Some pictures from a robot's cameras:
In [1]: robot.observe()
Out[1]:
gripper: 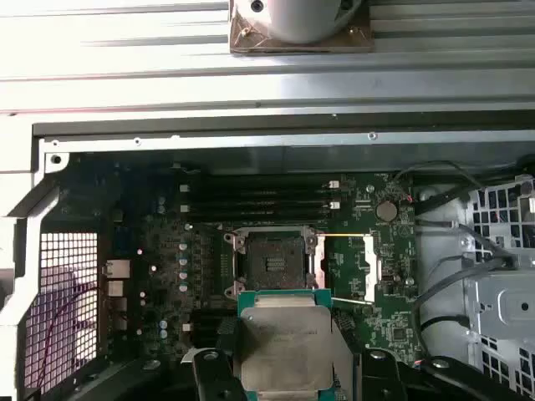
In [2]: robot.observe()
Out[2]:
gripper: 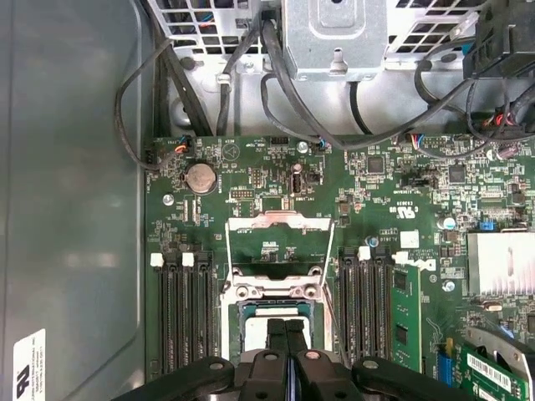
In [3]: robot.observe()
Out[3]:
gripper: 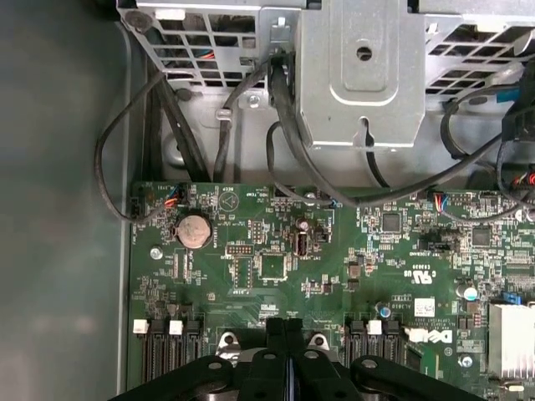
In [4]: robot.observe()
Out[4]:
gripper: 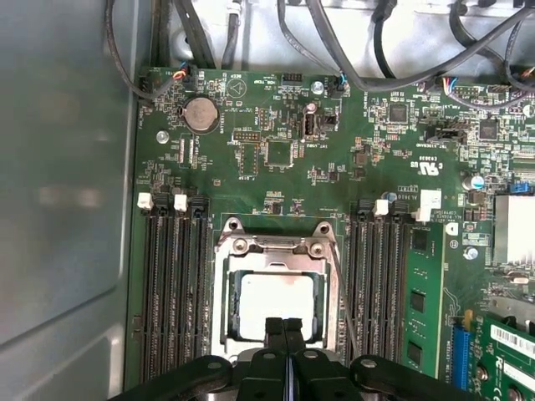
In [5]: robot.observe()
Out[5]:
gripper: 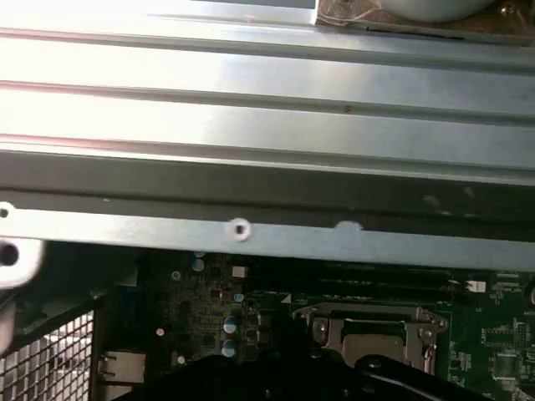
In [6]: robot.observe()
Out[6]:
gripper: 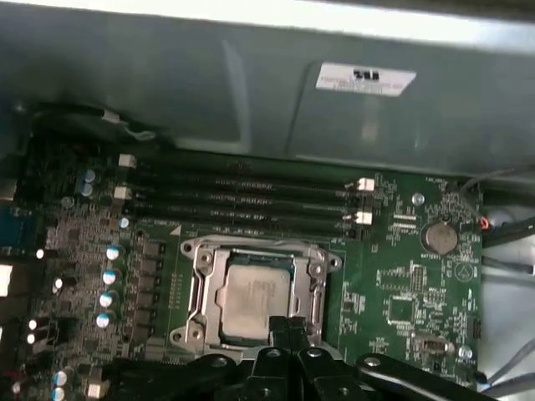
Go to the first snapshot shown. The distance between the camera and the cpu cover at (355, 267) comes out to 33.3 cm.
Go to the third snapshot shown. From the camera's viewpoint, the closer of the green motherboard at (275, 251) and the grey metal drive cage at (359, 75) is the grey metal drive cage.
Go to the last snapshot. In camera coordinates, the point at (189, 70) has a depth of 12.2 cm.
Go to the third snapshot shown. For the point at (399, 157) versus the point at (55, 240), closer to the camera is the point at (55, 240).
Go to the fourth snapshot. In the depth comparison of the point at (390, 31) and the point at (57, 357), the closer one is the point at (57, 357).
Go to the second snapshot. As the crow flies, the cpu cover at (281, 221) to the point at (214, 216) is 4.7 cm.
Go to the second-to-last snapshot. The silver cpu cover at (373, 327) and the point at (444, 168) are 12.7 cm apart.
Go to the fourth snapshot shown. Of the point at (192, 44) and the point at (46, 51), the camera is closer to the point at (46, 51).
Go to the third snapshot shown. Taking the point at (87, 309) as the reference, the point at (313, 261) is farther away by 4.5 cm.
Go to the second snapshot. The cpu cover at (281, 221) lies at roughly 22.3 cm from the camera.
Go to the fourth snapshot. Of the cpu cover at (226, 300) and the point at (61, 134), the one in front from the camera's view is the point at (61, 134).
